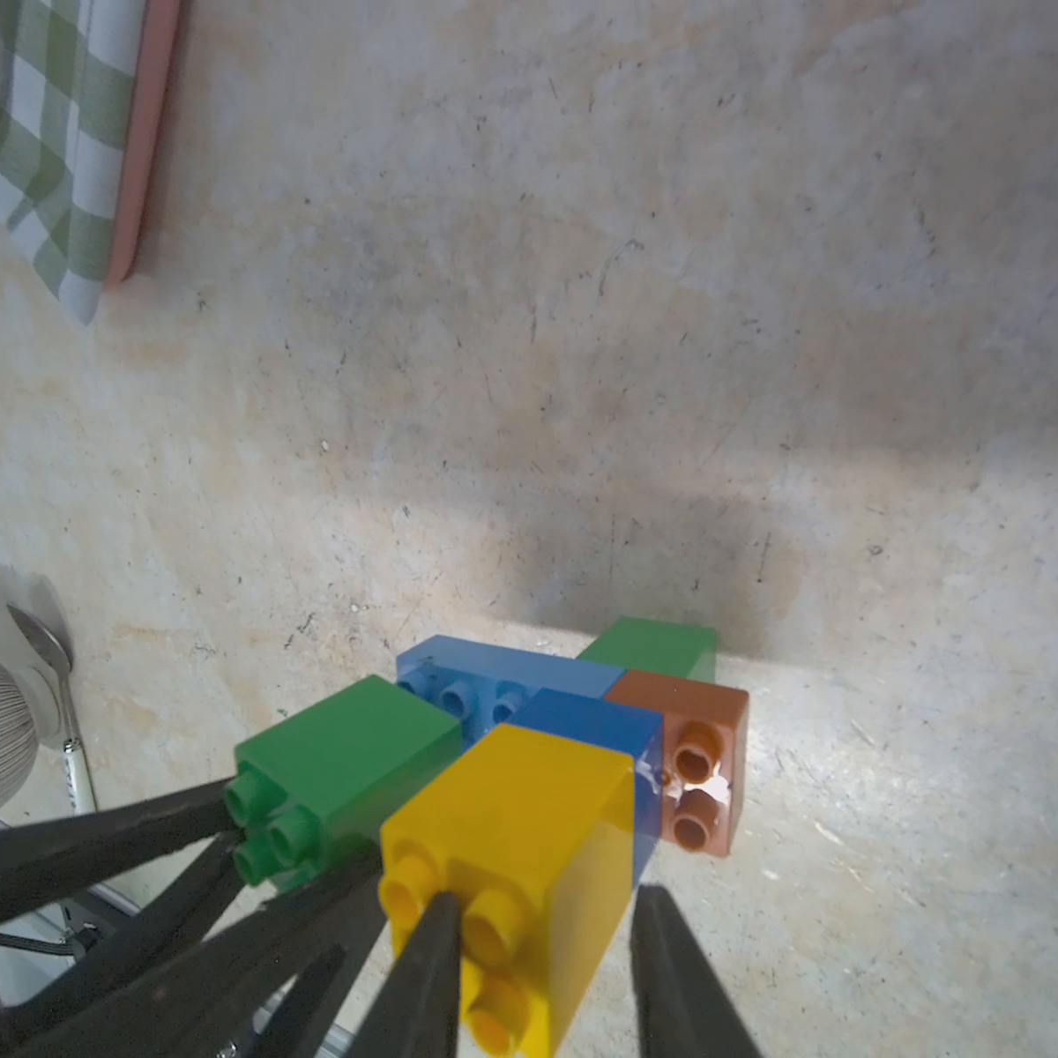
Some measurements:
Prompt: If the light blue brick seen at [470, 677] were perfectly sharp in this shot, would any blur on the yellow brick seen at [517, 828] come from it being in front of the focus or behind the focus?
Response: In front of the focus.

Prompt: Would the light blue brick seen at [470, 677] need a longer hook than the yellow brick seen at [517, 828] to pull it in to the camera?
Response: Yes.

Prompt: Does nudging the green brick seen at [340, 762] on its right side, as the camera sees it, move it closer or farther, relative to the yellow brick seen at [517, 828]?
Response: Farther.

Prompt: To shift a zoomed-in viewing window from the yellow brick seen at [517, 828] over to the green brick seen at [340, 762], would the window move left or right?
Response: Left.

